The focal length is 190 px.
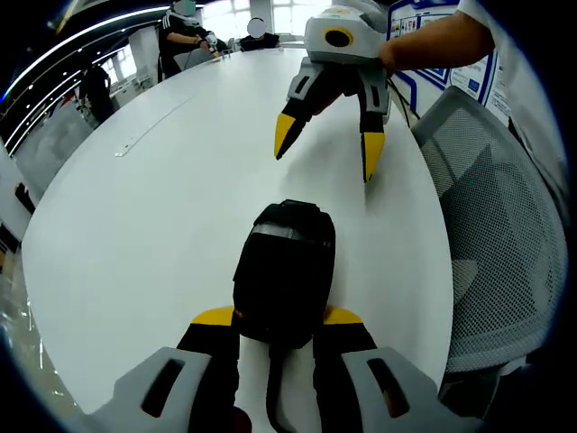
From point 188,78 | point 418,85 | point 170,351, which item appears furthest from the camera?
point 418,85

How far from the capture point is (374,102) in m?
0.153

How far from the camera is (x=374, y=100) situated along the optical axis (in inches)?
5.99

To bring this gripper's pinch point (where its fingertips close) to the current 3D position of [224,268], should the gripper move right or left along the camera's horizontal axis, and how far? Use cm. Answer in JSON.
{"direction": "left", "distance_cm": 5.7}

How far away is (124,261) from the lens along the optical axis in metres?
0.157

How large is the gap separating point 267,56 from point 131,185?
3.857 feet

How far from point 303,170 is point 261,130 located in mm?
118

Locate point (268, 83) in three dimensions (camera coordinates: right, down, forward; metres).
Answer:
(-0.048, -0.394, 0.450)

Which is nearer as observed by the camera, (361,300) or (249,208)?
(361,300)

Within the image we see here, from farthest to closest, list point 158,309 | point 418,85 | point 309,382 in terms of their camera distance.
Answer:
point 418,85
point 158,309
point 309,382

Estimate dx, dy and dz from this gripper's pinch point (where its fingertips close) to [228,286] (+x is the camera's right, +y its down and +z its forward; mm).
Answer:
(-51, -2, 34)

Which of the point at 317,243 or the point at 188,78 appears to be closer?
the point at 317,243

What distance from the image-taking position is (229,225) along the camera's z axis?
0.183 meters

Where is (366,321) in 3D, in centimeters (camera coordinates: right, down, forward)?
(6.7, 8.4, 13.0)

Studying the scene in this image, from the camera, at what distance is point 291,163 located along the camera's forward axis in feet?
0.765

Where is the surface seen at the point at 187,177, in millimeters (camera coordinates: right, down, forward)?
(-130, -56, 226)

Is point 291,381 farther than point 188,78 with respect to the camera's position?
No

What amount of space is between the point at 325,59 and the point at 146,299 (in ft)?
1.004

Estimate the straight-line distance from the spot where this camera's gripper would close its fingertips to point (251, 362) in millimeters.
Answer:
58

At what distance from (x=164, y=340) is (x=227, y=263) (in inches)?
3.81

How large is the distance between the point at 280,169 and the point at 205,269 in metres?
0.144

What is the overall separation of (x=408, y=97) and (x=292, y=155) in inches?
128.87

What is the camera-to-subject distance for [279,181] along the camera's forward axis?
0.706 ft

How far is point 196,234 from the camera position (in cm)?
17.8

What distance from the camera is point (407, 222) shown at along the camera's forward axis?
18.2 cm

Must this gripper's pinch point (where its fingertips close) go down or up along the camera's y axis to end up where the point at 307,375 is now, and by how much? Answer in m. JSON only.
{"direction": "down", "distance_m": 0.059}

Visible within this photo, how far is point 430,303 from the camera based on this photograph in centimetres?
13.1
